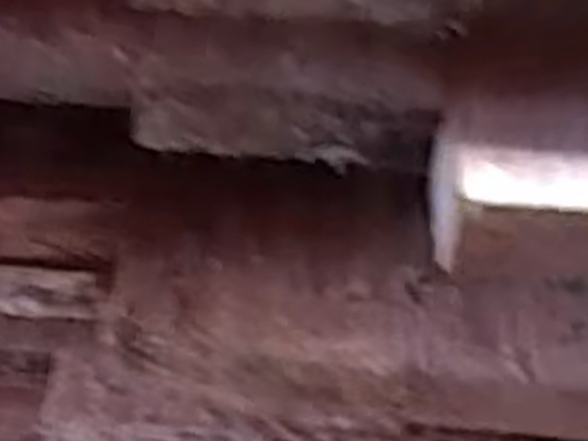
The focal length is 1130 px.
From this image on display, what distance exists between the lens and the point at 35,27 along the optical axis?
0.230 meters

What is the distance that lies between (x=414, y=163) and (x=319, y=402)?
0.053 m

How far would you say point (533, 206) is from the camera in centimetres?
21.1

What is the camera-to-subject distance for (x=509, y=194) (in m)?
0.211

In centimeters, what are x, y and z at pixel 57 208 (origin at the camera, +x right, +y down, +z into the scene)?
(-5.3, -0.3, 25.0)

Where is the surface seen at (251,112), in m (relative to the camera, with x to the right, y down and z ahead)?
(-0.009, -0.022, 0.227)

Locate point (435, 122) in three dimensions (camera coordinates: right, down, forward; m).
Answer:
(0.028, -0.019, 0.231)

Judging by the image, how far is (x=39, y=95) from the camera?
23.8cm

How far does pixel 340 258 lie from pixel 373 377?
1.17 inches

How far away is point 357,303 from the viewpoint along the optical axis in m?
0.239

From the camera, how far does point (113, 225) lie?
0.835 feet

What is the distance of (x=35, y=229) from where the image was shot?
0.830 feet

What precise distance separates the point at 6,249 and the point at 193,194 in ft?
0.155

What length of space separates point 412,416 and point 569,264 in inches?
1.82

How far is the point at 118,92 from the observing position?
236 mm

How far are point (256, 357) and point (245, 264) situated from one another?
0.079ft

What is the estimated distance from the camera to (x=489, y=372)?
22.9 centimetres
